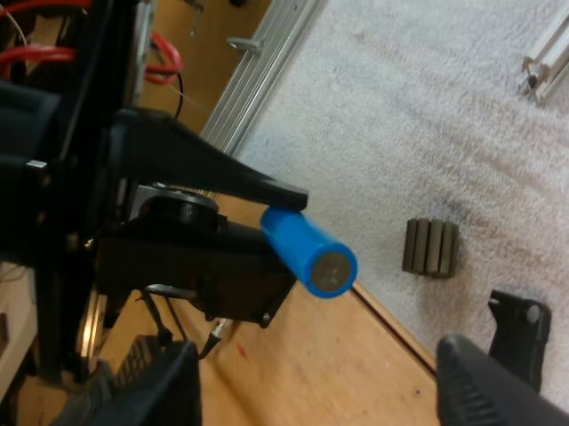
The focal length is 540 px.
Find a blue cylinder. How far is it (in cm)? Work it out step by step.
Location: (307, 252)
Endpoints: (291, 271), (321, 231)
Size in pixels = sqrt((321 - 291)**2 + (271 - 231)**2) = 50 px
Physical size ~ 1.7 cm
Distance = focal length * physical size / size in pixels = 540 * 1.7 / 50 = 18.4 cm
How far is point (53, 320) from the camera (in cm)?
20.9
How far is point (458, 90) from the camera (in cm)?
46.9
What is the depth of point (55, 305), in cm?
20.4
